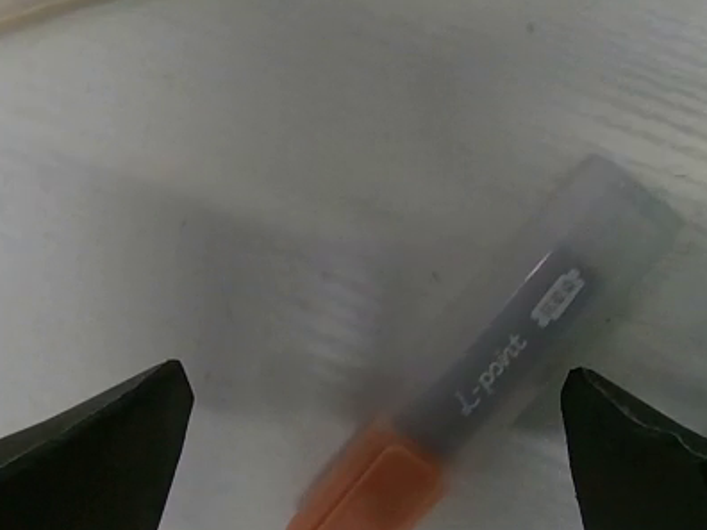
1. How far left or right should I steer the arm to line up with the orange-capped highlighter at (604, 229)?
right 4.8cm
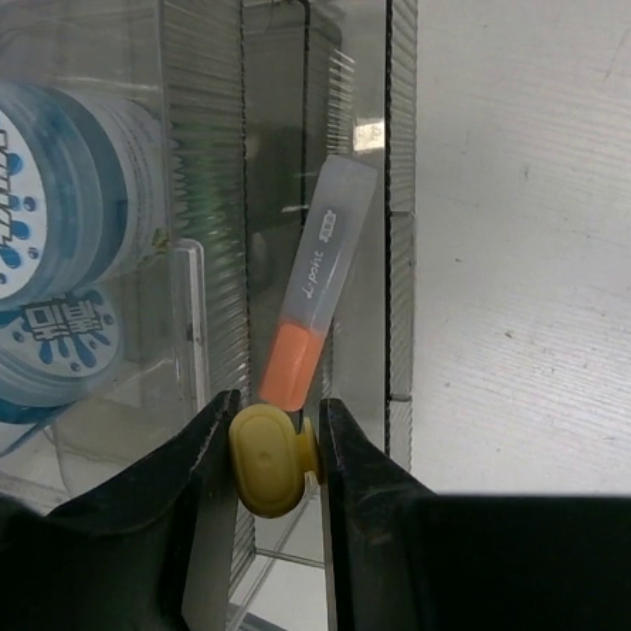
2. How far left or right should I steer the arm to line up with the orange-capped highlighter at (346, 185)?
right 2.2cm
